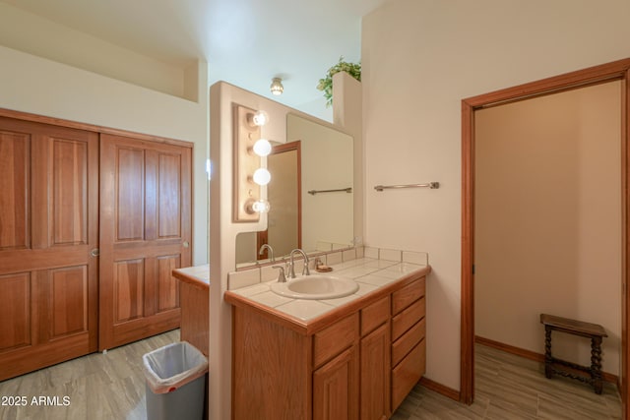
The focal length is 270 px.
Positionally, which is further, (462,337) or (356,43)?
(356,43)

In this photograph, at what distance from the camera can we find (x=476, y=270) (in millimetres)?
2721

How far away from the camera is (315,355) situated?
1135 mm

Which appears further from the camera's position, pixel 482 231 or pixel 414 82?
pixel 482 231

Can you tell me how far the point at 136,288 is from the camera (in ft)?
9.11

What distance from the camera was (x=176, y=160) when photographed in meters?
3.07

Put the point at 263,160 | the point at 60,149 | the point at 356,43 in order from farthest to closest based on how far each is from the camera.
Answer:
the point at 356,43
the point at 60,149
the point at 263,160

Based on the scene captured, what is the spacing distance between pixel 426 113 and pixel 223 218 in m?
1.66

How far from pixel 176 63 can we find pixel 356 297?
3449 millimetres

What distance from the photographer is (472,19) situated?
187 cm

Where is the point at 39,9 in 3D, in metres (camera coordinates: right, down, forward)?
(-2.37, -1.73, 2.37)

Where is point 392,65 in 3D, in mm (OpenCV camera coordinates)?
(633, -1186, 2252)

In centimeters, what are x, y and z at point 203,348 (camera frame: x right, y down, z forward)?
(-71, 88, 175)

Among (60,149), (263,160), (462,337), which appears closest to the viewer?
(263,160)

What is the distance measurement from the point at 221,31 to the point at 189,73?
98 centimetres

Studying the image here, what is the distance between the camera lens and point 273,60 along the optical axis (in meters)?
3.07

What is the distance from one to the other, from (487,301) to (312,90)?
3225 mm

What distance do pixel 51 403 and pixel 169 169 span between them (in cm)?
211

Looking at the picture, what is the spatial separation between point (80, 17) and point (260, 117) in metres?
2.35

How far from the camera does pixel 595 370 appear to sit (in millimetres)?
1975

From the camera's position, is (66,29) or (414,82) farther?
(66,29)

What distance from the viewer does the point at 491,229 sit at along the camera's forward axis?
104 inches

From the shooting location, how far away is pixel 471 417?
175 centimetres
